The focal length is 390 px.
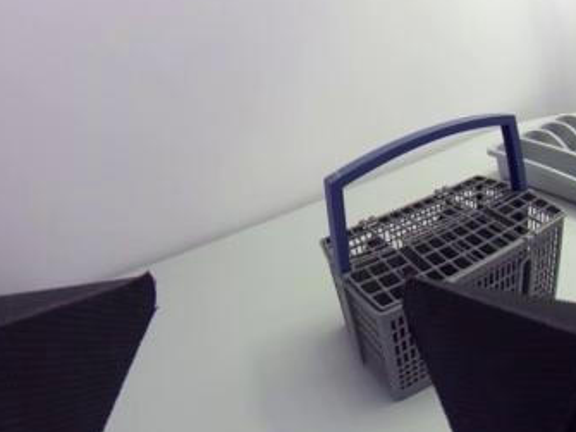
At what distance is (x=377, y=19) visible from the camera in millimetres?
746

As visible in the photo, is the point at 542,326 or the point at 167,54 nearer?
the point at 542,326

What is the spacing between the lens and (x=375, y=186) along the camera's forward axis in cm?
80.0

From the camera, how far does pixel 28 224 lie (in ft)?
2.151

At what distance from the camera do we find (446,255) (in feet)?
1.078

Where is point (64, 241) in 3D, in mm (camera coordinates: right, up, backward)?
(-446, -59, -690)

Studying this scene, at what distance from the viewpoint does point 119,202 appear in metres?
0.704

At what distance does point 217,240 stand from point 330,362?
1.406 feet

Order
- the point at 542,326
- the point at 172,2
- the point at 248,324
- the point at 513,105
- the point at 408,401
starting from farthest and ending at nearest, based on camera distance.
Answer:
the point at 513,105 > the point at 172,2 > the point at 248,324 > the point at 408,401 > the point at 542,326

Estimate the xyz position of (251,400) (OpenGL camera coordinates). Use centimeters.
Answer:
(-3.7, -19.8, -38.4)

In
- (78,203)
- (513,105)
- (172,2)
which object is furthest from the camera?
(513,105)

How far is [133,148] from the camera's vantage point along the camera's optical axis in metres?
0.682

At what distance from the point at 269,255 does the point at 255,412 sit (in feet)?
1.071

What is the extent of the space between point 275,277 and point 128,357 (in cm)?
51.4

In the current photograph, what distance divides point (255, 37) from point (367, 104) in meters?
0.278

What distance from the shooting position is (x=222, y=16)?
654 mm

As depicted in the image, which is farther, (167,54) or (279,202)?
(279,202)

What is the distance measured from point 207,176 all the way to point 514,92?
863mm

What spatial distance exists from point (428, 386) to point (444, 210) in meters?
0.178

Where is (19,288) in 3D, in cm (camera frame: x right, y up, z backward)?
(-57.3, -16.7, -68.5)

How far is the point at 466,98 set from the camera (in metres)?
0.879

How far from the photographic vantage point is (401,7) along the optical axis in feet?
2.469

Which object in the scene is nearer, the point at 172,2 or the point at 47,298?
the point at 47,298
